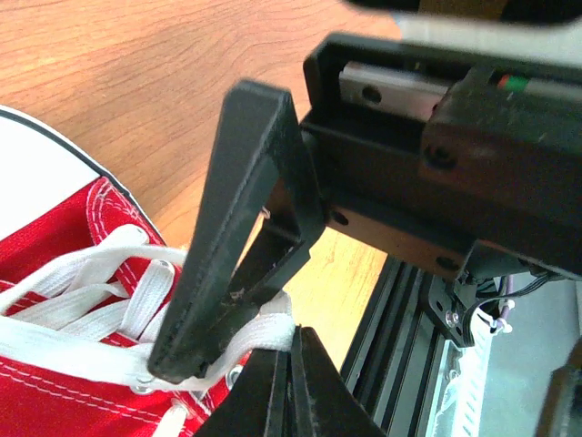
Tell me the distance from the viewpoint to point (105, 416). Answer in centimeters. About 11.4 cm from the camera.
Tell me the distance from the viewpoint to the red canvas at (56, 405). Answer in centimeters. About 10.9 cm from the camera.
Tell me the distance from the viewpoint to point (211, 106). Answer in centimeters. About 23.4 cm from the camera.
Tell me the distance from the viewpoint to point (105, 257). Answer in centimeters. About 10.8 cm from the camera.
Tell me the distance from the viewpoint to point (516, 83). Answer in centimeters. About 7.4 cm from the camera.
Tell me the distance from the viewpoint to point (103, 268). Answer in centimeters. About 10.9 cm from the camera.
